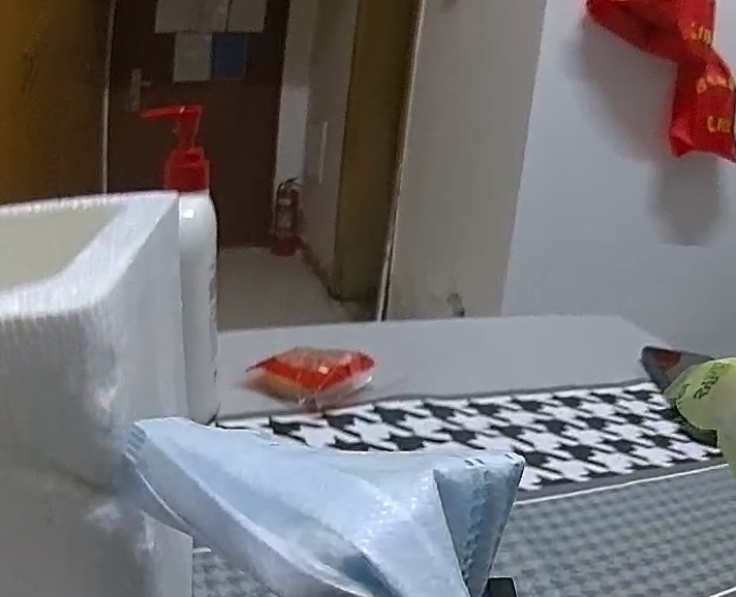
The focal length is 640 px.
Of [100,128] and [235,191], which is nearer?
[100,128]

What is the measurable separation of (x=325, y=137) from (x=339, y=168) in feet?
1.203

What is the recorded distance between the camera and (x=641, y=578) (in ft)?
0.896

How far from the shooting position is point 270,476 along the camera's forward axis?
0.323ft

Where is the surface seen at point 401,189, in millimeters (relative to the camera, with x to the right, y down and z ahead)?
(110, -380, 2193)

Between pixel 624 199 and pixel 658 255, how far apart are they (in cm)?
20.3

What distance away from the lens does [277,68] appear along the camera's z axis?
12.066ft

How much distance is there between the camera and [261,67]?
3.646 m

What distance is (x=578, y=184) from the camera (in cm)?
144.4

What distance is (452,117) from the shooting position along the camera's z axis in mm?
1777

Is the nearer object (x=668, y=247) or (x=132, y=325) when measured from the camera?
(x=132, y=325)

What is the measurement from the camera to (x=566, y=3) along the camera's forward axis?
1290 mm

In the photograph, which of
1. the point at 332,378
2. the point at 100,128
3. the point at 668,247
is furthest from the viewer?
the point at 100,128

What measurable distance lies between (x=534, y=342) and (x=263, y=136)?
347.1cm

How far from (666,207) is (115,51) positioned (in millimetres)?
3174

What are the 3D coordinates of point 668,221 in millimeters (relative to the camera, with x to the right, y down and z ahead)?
(774, -230, 1541)

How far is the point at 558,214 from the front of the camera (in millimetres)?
1456

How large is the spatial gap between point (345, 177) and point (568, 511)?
2.657m

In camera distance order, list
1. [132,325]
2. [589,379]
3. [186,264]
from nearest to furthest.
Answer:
[132,325]
[186,264]
[589,379]

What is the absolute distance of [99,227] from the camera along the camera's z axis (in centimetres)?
26.9

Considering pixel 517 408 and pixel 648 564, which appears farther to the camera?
pixel 517 408

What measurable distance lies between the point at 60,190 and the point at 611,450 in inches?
100.52

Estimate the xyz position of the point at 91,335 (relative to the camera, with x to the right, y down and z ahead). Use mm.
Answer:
(-62, 6, 133)
